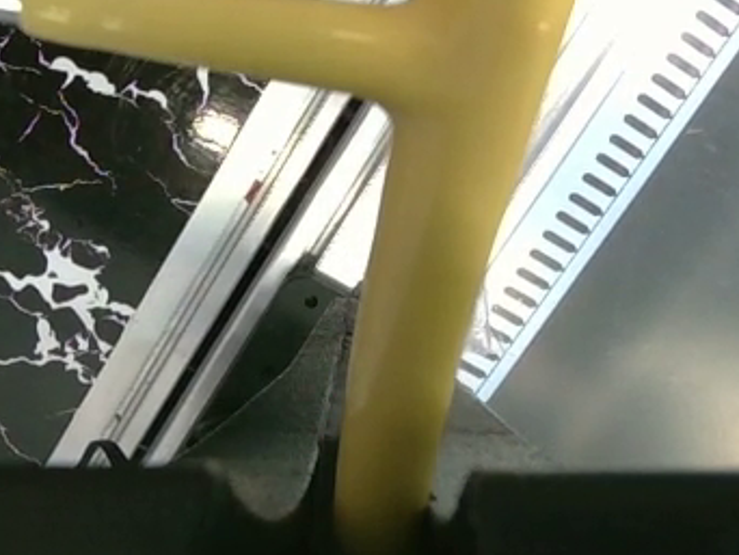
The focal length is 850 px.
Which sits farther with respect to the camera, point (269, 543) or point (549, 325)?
point (549, 325)

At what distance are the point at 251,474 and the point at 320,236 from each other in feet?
1.062

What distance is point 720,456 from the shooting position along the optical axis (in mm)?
444

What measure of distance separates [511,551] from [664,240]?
392 millimetres

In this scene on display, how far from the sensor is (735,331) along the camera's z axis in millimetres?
417

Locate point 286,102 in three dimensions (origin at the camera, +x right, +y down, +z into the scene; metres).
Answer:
(-0.037, -0.078, 0.371)

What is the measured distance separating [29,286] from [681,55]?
319 mm

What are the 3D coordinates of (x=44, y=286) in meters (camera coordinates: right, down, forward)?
(-0.153, 0.004, 0.400)

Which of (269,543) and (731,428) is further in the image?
(731,428)

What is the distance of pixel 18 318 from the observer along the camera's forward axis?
0.405 m

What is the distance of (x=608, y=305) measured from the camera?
411 millimetres

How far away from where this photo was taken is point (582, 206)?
15.43 inches

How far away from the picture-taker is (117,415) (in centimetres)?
42.6

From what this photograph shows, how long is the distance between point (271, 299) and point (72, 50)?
0.468 feet

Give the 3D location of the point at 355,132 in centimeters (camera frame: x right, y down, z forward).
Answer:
(-0.6, -6.6, 37.8)

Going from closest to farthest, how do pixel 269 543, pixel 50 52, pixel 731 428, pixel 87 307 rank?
pixel 269 543, pixel 50 52, pixel 87 307, pixel 731 428

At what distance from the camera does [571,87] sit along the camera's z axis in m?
0.372

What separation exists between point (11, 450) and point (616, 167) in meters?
0.327

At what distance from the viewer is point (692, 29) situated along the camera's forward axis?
14.29 inches

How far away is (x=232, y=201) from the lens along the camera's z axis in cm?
38.7

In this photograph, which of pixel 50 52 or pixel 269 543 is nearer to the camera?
pixel 269 543

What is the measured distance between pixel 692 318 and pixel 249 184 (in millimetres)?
225

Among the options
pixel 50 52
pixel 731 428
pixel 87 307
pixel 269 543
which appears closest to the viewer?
pixel 269 543
